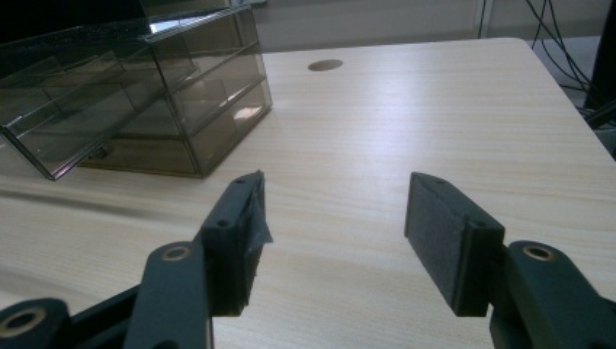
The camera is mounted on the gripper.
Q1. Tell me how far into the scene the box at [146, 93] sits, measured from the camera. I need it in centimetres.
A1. about 20.6 cm

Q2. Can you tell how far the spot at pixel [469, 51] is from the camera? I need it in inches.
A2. about 15.8 in

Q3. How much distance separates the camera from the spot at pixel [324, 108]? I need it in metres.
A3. about 0.325 m

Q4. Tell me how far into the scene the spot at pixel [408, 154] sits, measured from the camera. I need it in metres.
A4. about 0.239 m

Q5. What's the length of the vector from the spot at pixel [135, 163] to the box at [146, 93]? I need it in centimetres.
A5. about 8.8 cm

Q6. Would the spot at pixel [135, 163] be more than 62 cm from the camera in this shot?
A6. no

